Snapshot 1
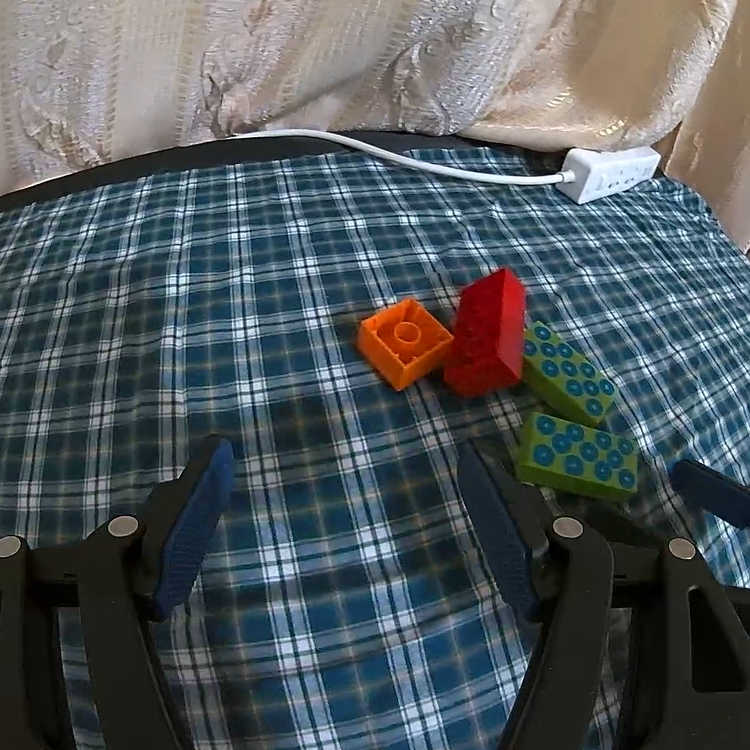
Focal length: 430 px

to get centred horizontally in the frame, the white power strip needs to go left.
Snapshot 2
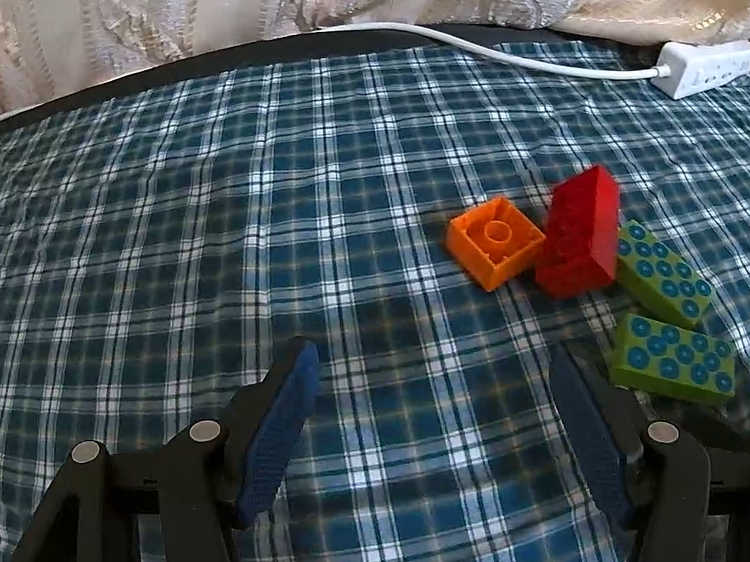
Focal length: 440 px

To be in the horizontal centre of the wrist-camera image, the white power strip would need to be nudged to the left.
